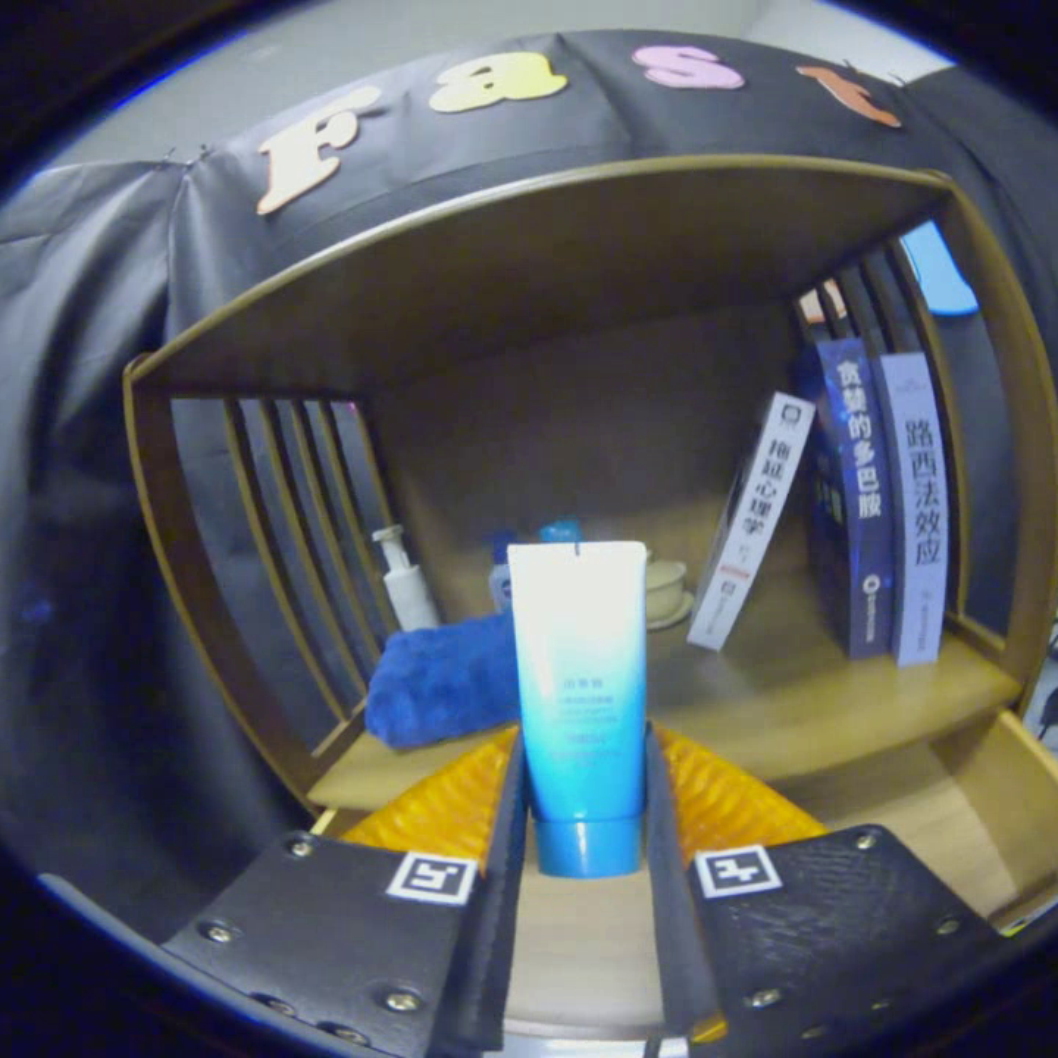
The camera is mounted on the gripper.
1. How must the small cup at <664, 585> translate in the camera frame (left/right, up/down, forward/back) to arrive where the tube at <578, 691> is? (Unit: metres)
Left 0.078 metres, down 0.001 metres, back 0.343 metres.
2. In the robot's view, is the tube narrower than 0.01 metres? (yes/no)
No.
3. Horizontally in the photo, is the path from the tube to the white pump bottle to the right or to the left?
Left.
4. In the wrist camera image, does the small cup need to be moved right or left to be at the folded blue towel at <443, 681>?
Left.
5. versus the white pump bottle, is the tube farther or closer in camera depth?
Closer.
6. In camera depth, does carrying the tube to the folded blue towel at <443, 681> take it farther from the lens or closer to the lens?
Farther.
